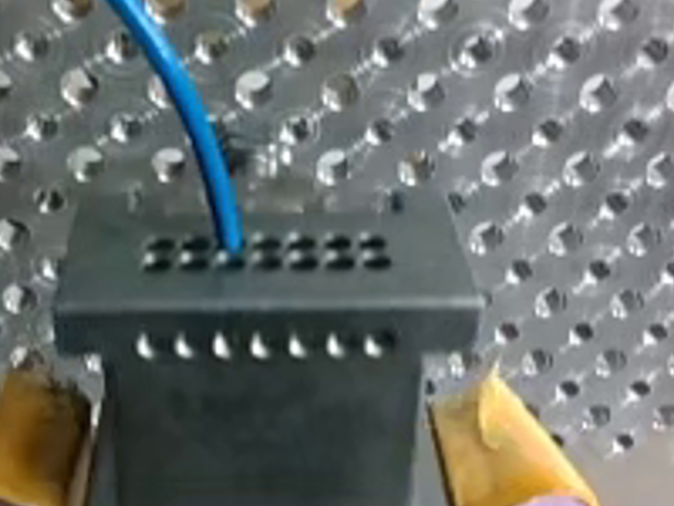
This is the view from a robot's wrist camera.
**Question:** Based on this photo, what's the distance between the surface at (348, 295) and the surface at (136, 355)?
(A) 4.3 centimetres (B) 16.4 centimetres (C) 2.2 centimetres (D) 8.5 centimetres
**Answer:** C

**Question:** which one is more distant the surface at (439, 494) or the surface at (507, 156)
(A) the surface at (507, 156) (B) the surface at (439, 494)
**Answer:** A

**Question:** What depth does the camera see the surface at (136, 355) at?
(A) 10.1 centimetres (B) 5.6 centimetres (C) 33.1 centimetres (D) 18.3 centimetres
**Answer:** A

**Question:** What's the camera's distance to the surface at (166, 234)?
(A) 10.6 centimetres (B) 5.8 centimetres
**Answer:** A

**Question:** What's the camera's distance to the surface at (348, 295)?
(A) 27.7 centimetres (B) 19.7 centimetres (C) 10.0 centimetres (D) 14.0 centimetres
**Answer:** C

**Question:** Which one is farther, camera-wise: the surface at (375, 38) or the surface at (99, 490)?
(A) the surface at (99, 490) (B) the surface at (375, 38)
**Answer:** B

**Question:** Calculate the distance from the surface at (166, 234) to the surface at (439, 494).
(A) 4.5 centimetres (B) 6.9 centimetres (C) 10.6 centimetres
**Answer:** A

